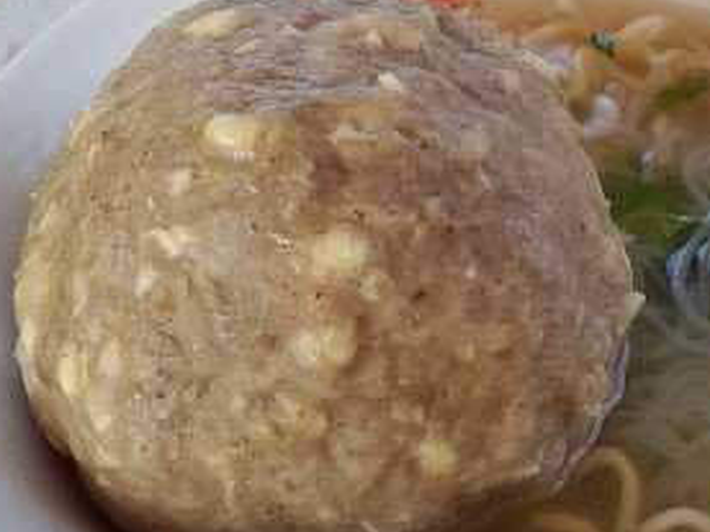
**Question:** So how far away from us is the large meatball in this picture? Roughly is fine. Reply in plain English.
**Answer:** Its depth is about 278 mm.

